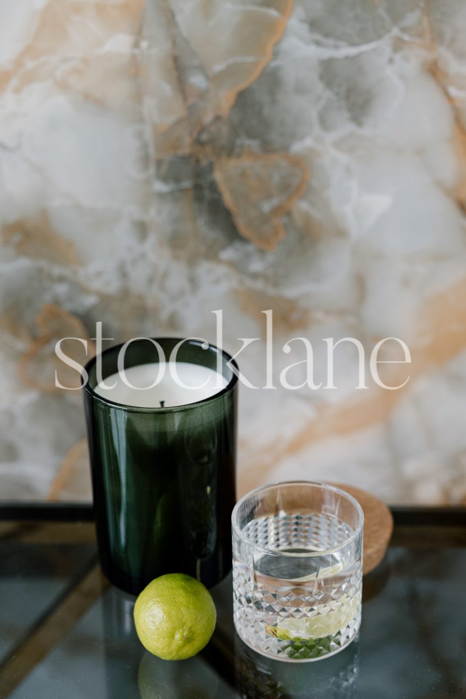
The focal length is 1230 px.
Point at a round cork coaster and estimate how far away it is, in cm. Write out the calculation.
Pixel: (372, 525)
Opposite edges: (364, 490), (380, 561)
Size in pixels = sqrt((380 - 364)**2 + (561 - 490)**2) = 73 px
Actual size ~ 4.9 cm
Distance from the camera = focal length * actual size / size in pixels = 1230 * 4.9 / 73 = 82.6 cm
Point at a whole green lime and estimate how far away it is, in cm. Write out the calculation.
Pixel: (175, 616)
Opposite edges: (170, 659), (179, 573)
Size in pixels = sqrt((179 - 170)**2 + (659 - 573)**2) = 86 px
Actual size ~ 5.1 cm
Distance from the camera = focal length * actual size / size in pixels = 1230 * 5.1 / 86 = 72.9 cm
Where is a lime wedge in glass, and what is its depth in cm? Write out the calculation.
Pixel: (317, 621)
Opposite edges: (272, 635), (357, 607)
Size in pixels = sqrt((357 - 272)**2 + (635 - 607)**2) = 89 px
Actual size ~ 5.4 cm
Distance from the camera = focal length * actual size / size in pixels = 1230 * 5.4 / 89 = 74.6 cm
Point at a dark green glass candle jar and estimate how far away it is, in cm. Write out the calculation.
Pixel: (162, 470)
Opposite edges: (161, 340), (162, 573)
Size in pixels = sqrt((162 - 161)**2 + (573 - 340)**2) = 233 px
Actual size ~ 14.4 cm
Distance from the camera = focal length * actual size / size in pixels = 1230 * 14.4 / 233 = 76.0 cm
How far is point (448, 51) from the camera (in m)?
0.77
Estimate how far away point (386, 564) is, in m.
0.83
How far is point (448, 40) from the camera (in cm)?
77.1
